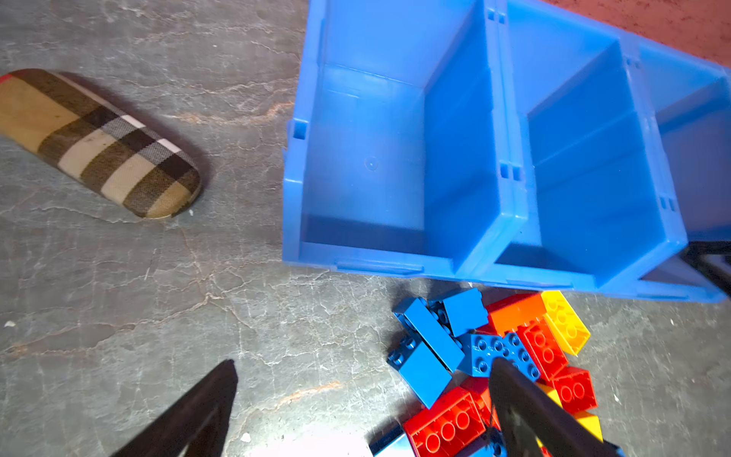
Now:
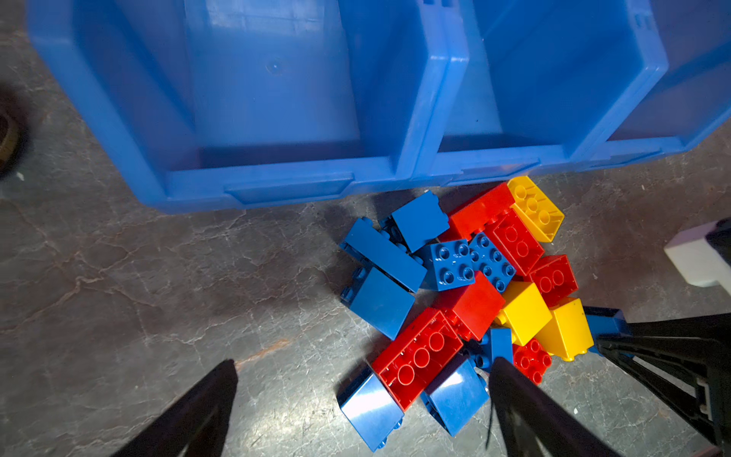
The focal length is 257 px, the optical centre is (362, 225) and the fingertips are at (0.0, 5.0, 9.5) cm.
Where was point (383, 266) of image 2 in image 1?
[430, 342]
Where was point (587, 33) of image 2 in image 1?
[622, 197]
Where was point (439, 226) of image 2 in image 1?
[480, 320]
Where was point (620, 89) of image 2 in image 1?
[646, 250]
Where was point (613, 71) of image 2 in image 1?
[640, 233]
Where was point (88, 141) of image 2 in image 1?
[237, 196]
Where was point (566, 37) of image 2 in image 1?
[605, 193]
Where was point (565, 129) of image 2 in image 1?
[597, 264]
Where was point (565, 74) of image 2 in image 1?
[601, 220]
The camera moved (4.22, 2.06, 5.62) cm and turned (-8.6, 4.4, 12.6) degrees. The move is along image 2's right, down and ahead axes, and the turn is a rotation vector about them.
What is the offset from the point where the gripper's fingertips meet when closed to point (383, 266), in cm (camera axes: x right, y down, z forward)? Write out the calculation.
Same point in image 1: (430, 342)
Lens distortion: small
Without the rotation = (430, 342) rotated by (8.6, -4.4, -12.6) degrees = (425, 283)
Parallax in x = 425 - 383 = 42 px
Pixels from centre = 425 - 362 = 63 px
Depth = (focal length * move right - pixels from centre * move ahead) / parallax = (257 * 4.22 - 63 * 5.62) / 42 = (1084.54 - 354.06) / 42 = 730.48 / 42 = 17.4 cm
Right of the camera ~ 1.4 cm
Down from the camera ~ 2.6 cm
From the fingertips = (right, down, depth) - fingertips = (1.4, 2.6, 17.4) - (0.0, 5.0, 9.5) = (1.4, -2.4, 7.9) cm
Between the fingers? no
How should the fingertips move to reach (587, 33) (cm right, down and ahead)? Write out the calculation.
Same point in image 1: (622, 197)
Lens distortion: small, but non-square pixels can throw off triangulation
Estimated depth ~ 18.4 cm
Right of the camera ~ 16.2 cm
Down from the camera ~ -13.0 cm
From the fingertips = (right, down, depth) - fingertips = (16.2, -13.0, 18.4) - (0.0, 5.0, 9.5) = (16.2, -18.0, 8.9) cm
Between the fingers? no
